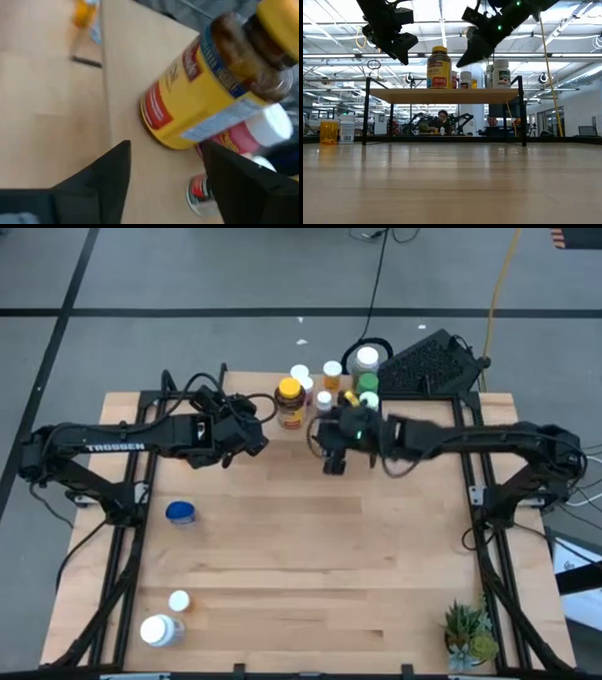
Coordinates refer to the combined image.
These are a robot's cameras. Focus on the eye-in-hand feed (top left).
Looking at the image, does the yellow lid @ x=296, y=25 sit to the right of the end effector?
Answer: yes
